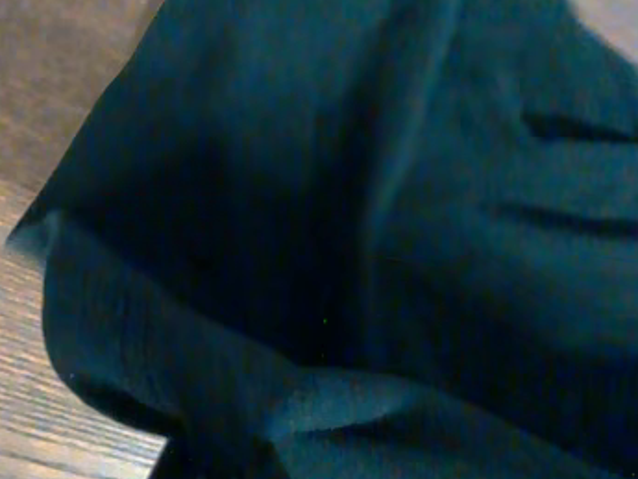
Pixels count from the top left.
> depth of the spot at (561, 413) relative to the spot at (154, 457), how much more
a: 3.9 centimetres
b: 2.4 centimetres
a
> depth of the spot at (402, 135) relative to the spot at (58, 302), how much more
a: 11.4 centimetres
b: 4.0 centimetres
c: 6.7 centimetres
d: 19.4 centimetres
b
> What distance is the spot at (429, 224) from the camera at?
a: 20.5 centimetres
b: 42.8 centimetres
a
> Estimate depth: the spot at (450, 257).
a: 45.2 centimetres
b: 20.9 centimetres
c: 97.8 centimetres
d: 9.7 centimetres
b
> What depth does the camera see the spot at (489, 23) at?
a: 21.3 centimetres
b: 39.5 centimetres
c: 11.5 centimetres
a
